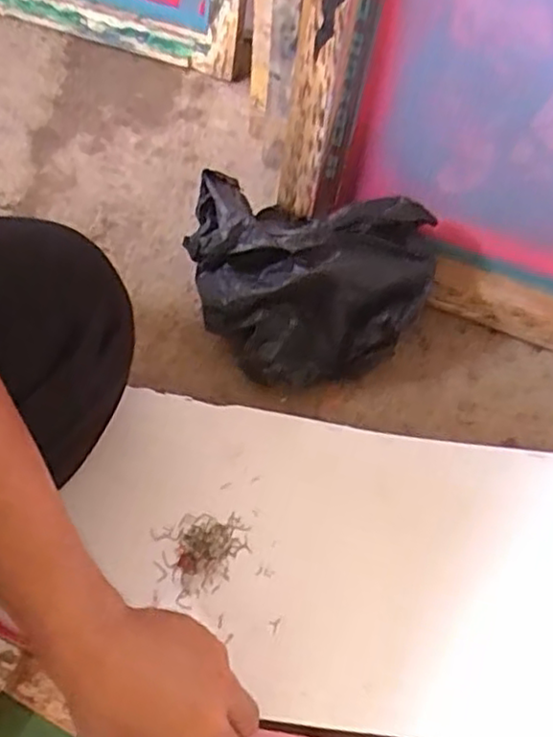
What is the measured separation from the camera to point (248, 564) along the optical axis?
526 mm

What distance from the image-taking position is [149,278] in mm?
650

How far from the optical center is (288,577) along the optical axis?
52.4cm

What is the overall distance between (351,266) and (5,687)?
38.0 centimetres

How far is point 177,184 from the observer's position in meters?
0.69

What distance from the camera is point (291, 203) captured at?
61.5 centimetres

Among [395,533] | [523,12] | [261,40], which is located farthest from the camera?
[261,40]

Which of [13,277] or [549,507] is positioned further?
[549,507]

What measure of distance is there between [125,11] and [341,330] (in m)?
0.47

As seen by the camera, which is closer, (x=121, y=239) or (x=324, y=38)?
(x=324, y=38)

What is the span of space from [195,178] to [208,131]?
96 mm

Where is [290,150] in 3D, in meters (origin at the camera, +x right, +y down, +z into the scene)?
(0.012, -0.187, 0.582)

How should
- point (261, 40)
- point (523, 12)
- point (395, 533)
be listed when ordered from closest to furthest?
1. point (523, 12)
2. point (395, 533)
3. point (261, 40)

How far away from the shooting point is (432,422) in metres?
0.60

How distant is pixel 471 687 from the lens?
495mm

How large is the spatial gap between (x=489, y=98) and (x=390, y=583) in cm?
38.2

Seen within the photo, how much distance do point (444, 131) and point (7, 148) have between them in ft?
1.47

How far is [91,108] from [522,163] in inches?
18.24

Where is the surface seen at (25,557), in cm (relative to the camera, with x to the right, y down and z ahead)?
(-14.2, 10.6, 38.4)

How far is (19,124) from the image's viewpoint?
0.72m

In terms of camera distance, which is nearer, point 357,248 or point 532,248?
point 357,248

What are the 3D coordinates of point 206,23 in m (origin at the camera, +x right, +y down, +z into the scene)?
(-0.076, -0.373, 0.733)

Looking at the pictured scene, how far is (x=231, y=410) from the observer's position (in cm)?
58.2
